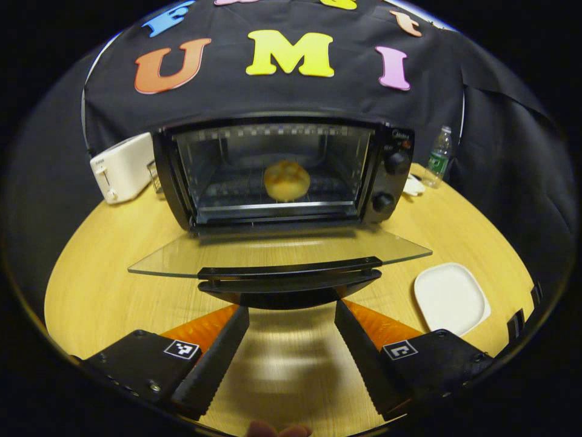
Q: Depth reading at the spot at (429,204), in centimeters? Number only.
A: 35.7
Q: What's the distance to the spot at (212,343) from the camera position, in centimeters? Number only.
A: 7.8
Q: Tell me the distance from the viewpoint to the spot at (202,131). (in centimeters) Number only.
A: 17.1
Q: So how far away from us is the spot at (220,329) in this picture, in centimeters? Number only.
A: 9.4
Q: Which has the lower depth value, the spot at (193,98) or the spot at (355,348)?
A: spot at (355,348)
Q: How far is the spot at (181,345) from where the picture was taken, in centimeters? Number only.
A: 6.4
